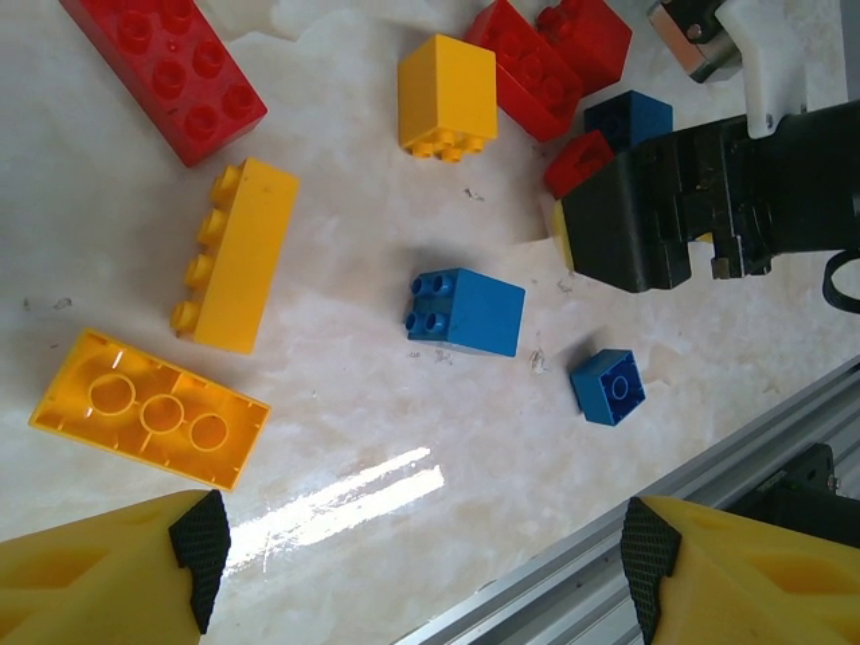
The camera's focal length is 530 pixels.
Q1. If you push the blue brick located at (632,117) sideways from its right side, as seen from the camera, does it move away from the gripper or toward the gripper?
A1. toward the gripper

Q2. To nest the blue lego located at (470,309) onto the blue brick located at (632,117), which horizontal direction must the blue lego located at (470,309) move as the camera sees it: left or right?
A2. right

